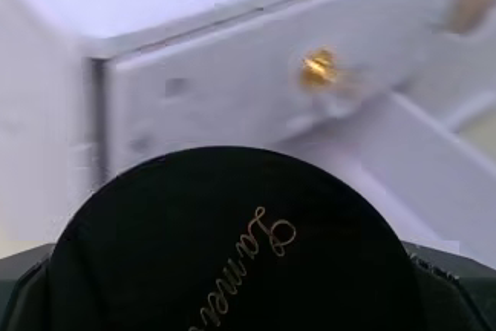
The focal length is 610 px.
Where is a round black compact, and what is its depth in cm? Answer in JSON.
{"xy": [238, 322], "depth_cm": 7.6}
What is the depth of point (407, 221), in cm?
24.4
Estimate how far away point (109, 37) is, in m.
0.14
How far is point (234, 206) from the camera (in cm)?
8.3
